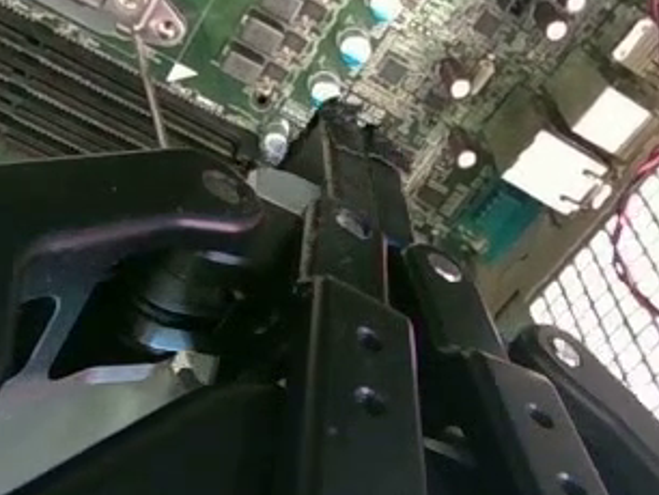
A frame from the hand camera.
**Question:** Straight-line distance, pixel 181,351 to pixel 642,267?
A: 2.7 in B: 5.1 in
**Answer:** B

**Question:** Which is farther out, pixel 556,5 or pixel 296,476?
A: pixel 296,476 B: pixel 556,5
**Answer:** B

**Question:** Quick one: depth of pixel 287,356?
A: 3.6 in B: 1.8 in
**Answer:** A

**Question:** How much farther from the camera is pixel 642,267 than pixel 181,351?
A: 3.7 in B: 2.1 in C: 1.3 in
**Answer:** A

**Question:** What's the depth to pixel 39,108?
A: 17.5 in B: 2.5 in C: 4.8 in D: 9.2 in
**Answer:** D

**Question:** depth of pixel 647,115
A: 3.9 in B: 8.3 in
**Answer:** B

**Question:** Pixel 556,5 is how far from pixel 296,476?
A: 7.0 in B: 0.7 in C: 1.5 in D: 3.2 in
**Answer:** A

